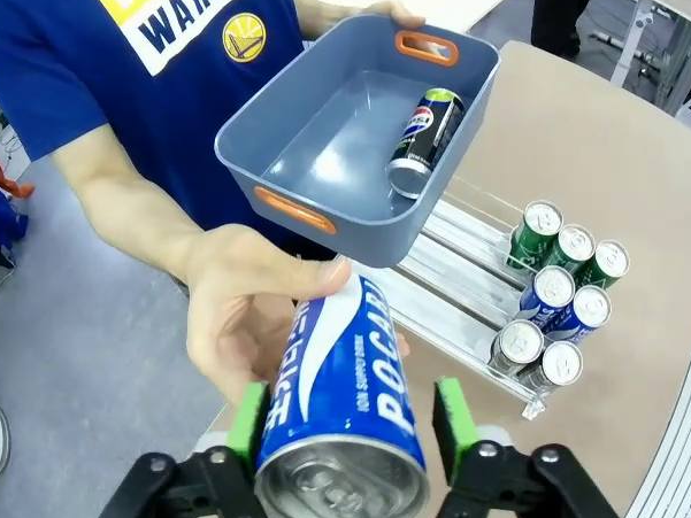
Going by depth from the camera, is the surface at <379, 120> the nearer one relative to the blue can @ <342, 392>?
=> No.
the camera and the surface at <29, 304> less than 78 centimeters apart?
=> No.
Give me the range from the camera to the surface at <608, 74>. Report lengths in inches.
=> About 76.8 inches.
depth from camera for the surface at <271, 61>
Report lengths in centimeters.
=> 49.0 centimeters from the camera.
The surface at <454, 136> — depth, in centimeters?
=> 34.7 centimeters, roughly.
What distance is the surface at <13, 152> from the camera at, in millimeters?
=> It's 2472 millimeters away.
